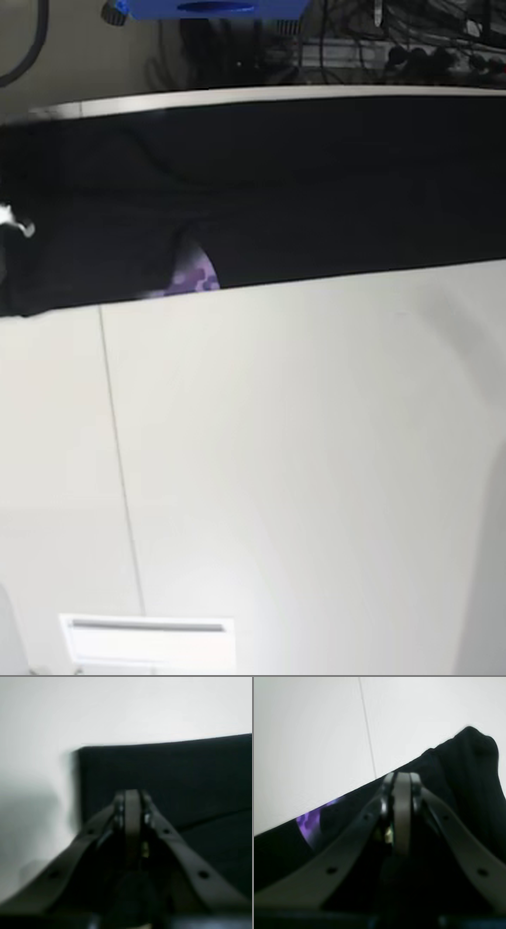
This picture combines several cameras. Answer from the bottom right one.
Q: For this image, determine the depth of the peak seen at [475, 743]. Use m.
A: 0.198
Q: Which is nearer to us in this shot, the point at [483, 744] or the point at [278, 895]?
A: point at [278, 895]
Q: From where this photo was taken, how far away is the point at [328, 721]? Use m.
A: 0.297
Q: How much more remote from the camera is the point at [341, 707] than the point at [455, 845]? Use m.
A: 0.224
